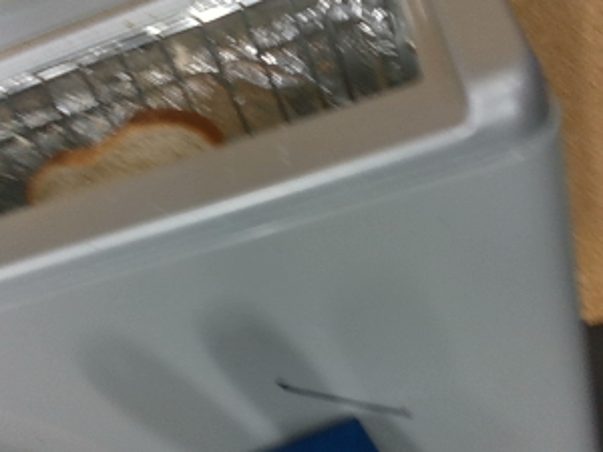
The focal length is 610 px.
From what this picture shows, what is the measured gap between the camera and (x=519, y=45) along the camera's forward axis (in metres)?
0.15

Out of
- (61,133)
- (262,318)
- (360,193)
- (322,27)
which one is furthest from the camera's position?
(61,133)

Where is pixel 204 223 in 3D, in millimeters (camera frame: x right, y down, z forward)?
(-26, -1, 165)

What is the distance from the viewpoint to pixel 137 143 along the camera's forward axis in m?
0.26

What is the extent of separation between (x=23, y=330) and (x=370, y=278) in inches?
4.10

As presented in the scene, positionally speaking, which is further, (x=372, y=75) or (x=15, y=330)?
(x=372, y=75)

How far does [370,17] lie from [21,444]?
23.8 centimetres

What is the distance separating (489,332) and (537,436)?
0.185 ft

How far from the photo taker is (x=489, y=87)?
14.8 centimetres

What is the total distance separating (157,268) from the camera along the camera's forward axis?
17.2cm

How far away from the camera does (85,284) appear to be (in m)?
0.18

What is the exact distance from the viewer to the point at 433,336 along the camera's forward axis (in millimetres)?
185

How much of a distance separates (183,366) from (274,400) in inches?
1.26

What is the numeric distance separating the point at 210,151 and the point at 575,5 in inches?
11.47

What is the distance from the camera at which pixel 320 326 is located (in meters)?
0.18

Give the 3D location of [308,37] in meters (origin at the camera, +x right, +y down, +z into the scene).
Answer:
(0.004, -0.095, 0.311)

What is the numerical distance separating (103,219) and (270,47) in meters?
0.17

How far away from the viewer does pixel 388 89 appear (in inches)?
12.84

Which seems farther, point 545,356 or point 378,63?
point 378,63

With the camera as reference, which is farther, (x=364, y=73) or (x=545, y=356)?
(x=364, y=73)

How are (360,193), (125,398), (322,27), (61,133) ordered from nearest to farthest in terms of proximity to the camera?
(360,193), (125,398), (322,27), (61,133)

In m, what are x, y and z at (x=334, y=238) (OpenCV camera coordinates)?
(0.009, 0.003, 0.164)

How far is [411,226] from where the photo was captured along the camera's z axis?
0.16 m
